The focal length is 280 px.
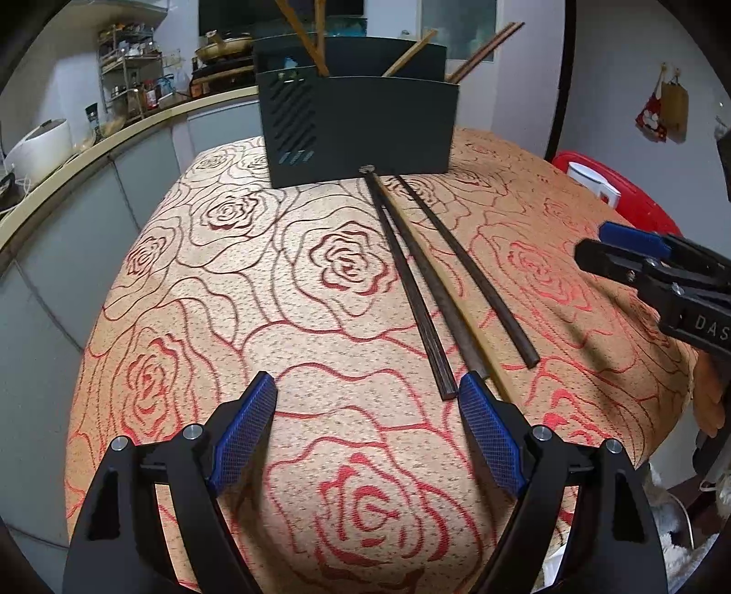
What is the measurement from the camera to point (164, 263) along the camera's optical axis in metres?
0.186

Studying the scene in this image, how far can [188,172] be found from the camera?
345 millimetres

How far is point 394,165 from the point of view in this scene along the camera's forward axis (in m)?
0.283

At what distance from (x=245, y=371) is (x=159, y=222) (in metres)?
0.230

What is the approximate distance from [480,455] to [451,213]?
199mm

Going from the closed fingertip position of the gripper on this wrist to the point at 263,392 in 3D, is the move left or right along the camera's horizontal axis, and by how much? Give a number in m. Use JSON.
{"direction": "left", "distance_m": 0.040}

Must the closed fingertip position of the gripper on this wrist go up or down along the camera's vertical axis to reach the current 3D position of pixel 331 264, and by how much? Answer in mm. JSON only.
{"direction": "up", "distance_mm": 60}

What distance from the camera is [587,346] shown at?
0.443 ft

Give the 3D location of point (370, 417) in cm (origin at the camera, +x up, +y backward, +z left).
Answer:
(-4.9, -11.3, -0.2)

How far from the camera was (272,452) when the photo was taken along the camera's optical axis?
0.101 meters

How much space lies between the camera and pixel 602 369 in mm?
123

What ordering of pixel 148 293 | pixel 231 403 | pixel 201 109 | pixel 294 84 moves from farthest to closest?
1. pixel 201 109
2. pixel 294 84
3. pixel 148 293
4. pixel 231 403

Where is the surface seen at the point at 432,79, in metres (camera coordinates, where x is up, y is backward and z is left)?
(0.260, -0.245, -0.079)

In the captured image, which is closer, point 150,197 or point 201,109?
point 150,197

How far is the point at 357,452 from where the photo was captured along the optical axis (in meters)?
0.103

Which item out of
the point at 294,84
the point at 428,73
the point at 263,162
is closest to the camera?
the point at 294,84

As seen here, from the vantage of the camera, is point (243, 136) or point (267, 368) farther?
point (243, 136)

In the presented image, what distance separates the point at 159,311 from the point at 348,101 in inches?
9.48

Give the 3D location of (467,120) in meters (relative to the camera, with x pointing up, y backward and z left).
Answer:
(0.738, -0.912, -0.415)

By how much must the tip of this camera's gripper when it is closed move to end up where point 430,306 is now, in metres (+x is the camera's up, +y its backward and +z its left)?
(0.033, -0.026, -0.037)

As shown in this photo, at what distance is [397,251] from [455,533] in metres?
0.167

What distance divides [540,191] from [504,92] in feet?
2.475

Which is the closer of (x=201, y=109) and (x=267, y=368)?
(x=267, y=368)

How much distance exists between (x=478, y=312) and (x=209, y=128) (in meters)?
1.174

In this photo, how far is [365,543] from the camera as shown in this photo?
76 millimetres

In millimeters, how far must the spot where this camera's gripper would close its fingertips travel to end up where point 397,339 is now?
26

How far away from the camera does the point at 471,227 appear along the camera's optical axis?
0.713ft
